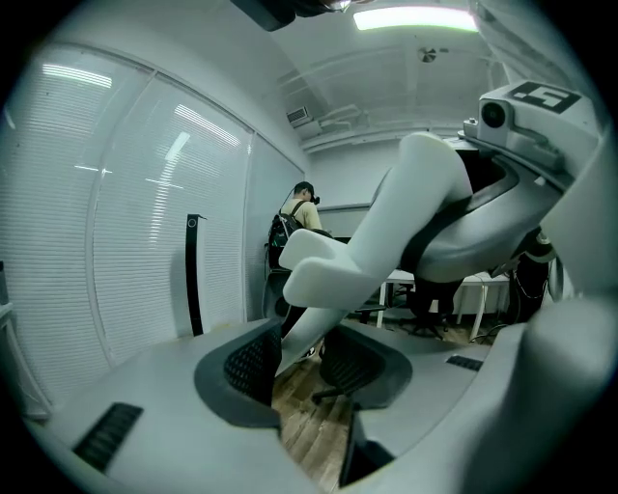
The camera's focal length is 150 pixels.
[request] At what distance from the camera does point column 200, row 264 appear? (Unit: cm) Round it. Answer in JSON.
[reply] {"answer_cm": 72}
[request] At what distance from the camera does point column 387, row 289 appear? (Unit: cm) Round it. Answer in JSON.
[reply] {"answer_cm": 223}
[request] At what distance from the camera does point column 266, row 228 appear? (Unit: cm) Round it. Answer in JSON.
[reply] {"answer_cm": 161}
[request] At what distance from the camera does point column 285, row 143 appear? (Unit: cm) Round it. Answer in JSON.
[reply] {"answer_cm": 186}
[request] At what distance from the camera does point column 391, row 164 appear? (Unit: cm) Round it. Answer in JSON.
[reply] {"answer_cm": 195}
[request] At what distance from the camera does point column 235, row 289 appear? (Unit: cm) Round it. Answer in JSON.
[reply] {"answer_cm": 125}
